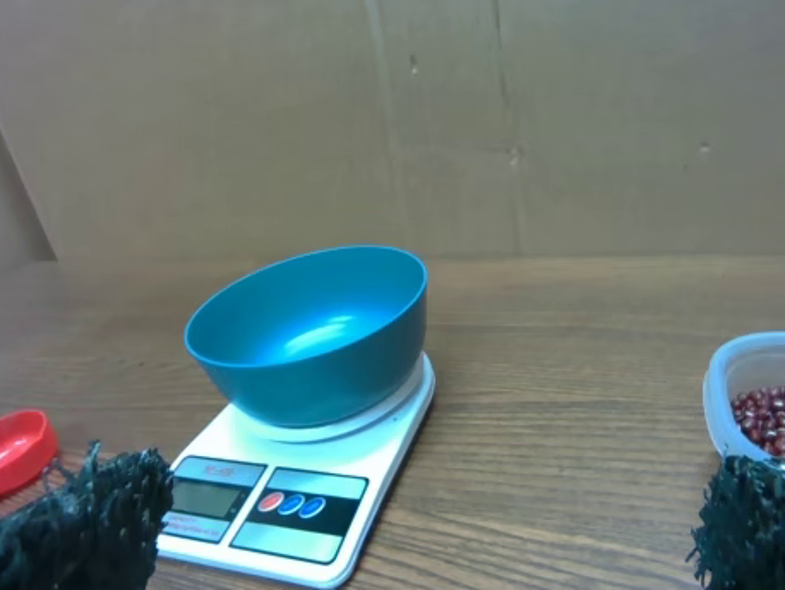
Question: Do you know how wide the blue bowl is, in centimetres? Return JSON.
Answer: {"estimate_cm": 14}

